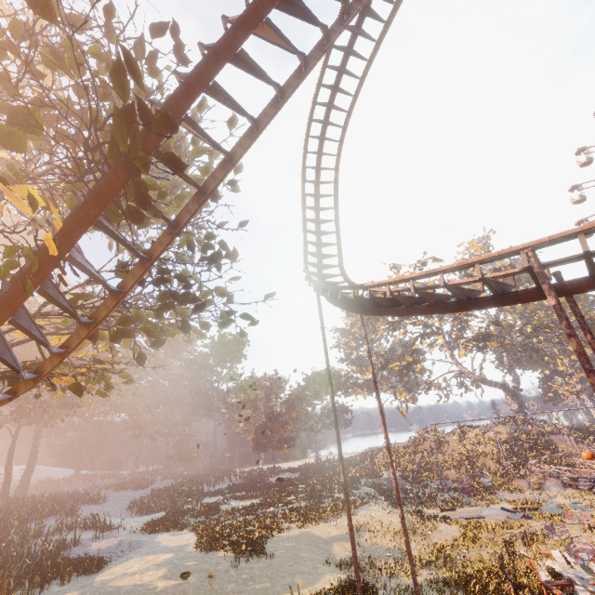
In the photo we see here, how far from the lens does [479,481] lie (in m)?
30.2

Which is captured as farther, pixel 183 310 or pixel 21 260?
pixel 21 260

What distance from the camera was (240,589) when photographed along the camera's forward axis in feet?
40.4

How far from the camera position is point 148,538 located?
20.5m

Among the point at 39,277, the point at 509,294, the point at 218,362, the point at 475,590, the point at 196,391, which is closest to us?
the point at 39,277

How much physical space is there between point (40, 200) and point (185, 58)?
7.85 m

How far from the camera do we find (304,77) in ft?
22.1

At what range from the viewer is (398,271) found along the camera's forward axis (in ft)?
116

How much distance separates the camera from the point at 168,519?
80.0 feet

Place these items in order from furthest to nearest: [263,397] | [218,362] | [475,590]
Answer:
1. [263,397]
2. [218,362]
3. [475,590]

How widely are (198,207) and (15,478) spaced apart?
313ft

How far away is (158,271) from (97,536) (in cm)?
2660

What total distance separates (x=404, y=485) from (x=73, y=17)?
4127 centimetres

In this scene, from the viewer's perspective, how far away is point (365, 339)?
535 inches

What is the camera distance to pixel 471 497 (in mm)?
26016

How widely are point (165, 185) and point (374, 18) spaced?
490 inches

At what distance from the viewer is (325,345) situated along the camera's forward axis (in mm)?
12828

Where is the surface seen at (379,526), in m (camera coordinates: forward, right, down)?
(18.77, 5.19, 14.46)

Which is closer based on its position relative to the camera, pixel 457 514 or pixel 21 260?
pixel 457 514

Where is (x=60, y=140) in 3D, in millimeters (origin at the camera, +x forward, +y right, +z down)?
(8234, -6549, -4336)

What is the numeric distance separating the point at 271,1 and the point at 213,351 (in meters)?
59.4

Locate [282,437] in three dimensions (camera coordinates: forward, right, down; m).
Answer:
(50.50, -2.60, 23.75)

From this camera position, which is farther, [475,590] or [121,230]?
[121,230]
